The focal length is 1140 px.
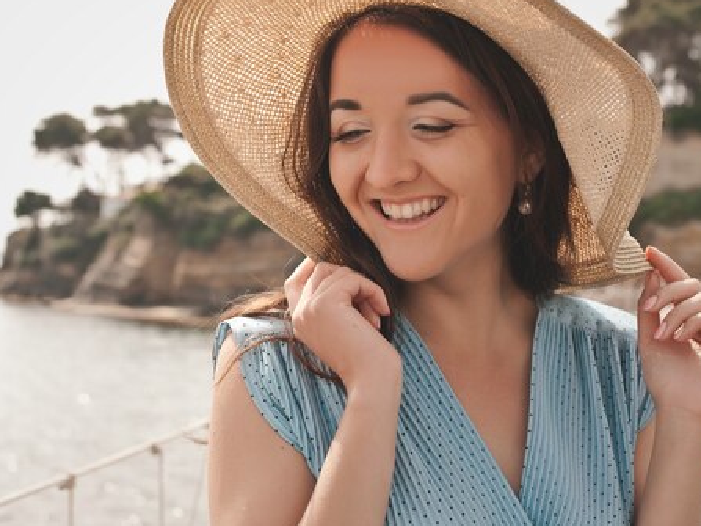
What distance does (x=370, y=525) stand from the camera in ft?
5.04

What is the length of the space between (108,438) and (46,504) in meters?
6.88

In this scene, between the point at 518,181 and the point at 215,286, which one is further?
the point at 215,286

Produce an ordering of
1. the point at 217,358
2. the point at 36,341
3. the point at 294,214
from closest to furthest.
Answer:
the point at 217,358 < the point at 294,214 < the point at 36,341

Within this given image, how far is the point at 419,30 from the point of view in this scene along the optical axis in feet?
5.80

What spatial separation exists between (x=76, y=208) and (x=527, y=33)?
61169 mm

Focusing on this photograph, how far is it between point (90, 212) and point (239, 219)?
16529mm

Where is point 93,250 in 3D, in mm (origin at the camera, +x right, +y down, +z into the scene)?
(-13251, -646, 58750)

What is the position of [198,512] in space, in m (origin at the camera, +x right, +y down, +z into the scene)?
(-1.98, 3.24, 14.86)

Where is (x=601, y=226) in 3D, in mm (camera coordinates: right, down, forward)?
(432, -62, 1974)

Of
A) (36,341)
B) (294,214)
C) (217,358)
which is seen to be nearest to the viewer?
(217,358)

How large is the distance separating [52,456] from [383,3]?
65.0ft

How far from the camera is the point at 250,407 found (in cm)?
163

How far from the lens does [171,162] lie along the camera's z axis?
198 feet

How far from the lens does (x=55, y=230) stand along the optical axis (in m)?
61.1

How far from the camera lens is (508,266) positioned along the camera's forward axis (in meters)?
2.12

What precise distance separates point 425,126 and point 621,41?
37.6 metres

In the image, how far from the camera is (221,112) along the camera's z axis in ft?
6.79

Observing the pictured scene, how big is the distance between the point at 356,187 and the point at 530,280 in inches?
19.4

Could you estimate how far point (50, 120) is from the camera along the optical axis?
62.5m

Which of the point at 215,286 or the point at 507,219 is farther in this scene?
the point at 215,286

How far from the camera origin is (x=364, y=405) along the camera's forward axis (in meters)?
1.60

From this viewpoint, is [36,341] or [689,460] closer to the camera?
[689,460]
